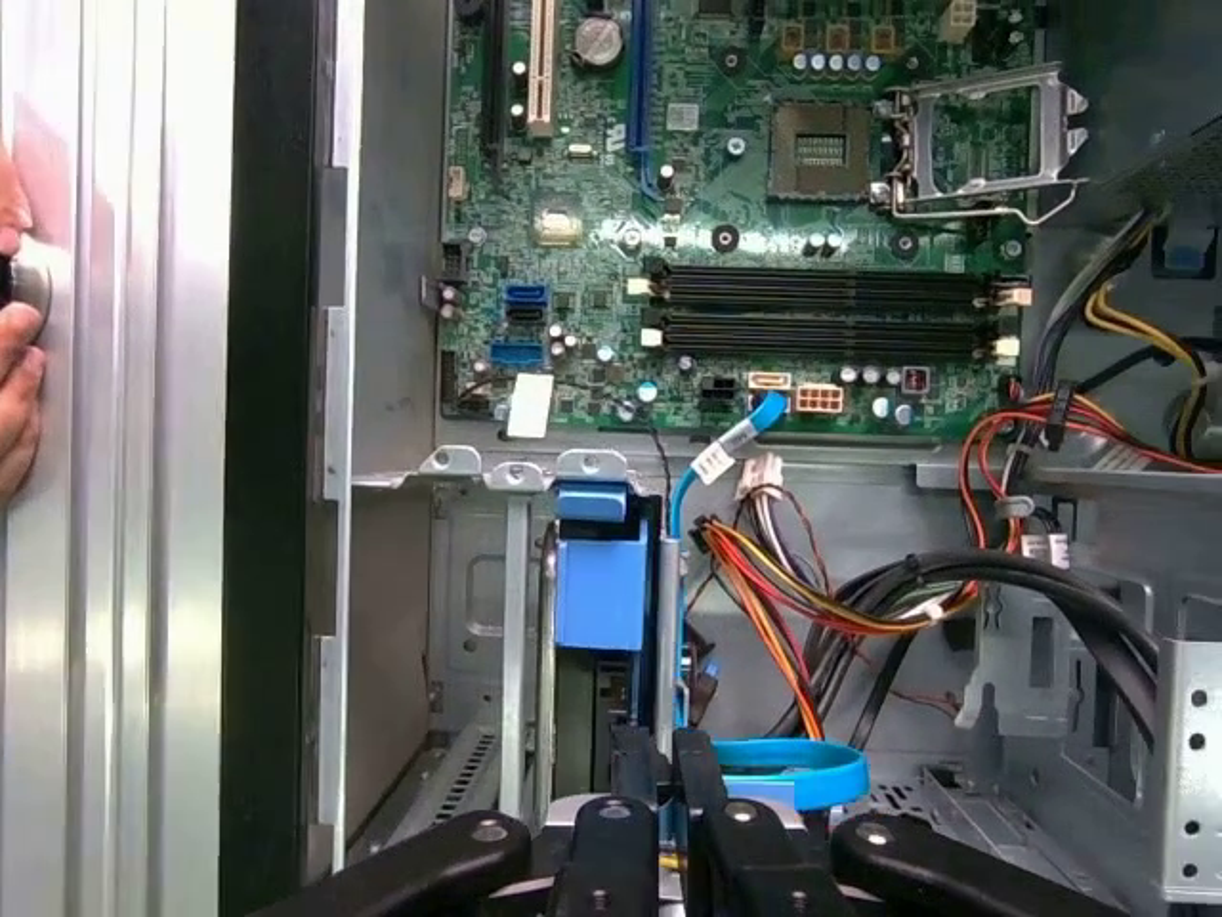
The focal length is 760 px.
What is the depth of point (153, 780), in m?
0.353
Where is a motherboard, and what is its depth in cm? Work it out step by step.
Location: (718, 201)
Opposite edges: (445, 203), (1030, 223)
Apparent size = sqrt((1030 - 445)^2 + (223 - 203)^2) = 585 px
Actual size: about 24.4 cm
Distance from the camera = focal length * actual size / apparent size = 760 * 24.4 / 585 = 31.7 cm
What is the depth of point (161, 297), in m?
0.347
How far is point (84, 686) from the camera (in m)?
0.353
